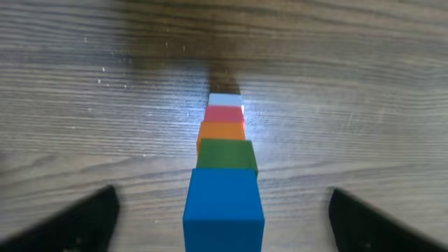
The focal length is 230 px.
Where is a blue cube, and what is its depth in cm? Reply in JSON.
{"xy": [235, 194], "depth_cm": 8.5}
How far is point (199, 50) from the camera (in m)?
0.174
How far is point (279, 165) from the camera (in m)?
0.218
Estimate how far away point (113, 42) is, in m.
0.170
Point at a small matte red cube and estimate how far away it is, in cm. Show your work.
Position in the image: (220, 114)
Opposite edges: (205, 114), (243, 114)
Size in pixels = 243 - 205 = 38 px
Real size ~ 2.5 cm
Depth = focal length * real size / size in pixels = 230 * 2.5 / 38 = 15.1 cm
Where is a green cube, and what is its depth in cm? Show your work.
Position in the image: (222, 153)
Opposite edges: (199, 151), (255, 158)
Size in pixels = sqrt((255 - 199)**2 + (158 - 151)**2) = 56 px
Real size ~ 2.6 cm
Depth = focal length * real size / size in pixels = 230 * 2.6 / 56 = 10.7 cm
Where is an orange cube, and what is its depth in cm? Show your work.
Position in the image: (218, 130)
Opposite edges: (198, 137), (244, 133)
Size in pixels = sqrt((244 - 198)**2 + (137 - 133)**2) = 46 px
Real size ~ 2.6 cm
Depth = focal length * real size / size in pixels = 230 * 2.6 / 46 = 13.0 cm
